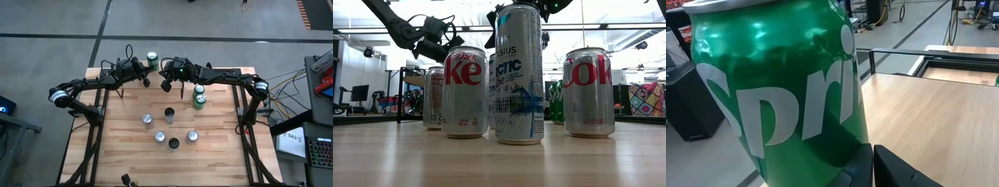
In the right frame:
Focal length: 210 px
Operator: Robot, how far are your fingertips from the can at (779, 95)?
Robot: 5.6 centimetres
